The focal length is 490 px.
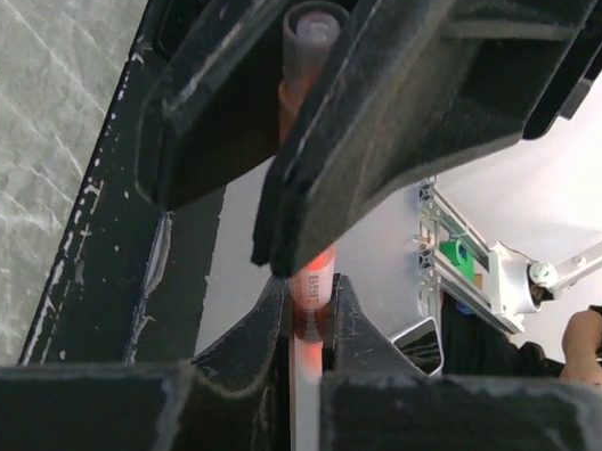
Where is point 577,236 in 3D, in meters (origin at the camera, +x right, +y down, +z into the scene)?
(1.193, 0.046, 2.027)

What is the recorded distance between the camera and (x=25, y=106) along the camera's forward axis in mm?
325

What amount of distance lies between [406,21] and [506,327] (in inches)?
39.94

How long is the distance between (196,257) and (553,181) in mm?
1593

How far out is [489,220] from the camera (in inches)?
77.80

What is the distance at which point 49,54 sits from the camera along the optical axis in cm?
34.5

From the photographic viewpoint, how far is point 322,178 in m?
0.060

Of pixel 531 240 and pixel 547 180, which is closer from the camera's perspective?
pixel 547 180

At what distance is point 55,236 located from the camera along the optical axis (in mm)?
323

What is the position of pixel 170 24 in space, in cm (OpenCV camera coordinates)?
(-11.0, -17.1, 42.6)

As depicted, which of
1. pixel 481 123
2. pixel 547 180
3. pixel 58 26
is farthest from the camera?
pixel 547 180

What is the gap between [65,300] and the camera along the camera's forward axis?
31.9 centimetres

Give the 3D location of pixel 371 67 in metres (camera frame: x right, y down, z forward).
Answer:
(0.009, -0.019, 0.059)

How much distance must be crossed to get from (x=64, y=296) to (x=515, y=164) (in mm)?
1559

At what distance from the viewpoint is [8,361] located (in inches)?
11.37

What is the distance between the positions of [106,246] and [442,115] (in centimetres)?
30.5

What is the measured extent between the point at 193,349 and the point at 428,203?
524 millimetres

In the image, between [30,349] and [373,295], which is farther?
[373,295]

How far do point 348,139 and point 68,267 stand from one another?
307 mm

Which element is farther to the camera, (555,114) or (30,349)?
(30,349)

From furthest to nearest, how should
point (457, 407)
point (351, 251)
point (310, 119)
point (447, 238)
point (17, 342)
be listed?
1. point (447, 238)
2. point (351, 251)
3. point (17, 342)
4. point (310, 119)
5. point (457, 407)

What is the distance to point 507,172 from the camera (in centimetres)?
164.2

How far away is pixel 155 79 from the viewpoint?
41.0cm
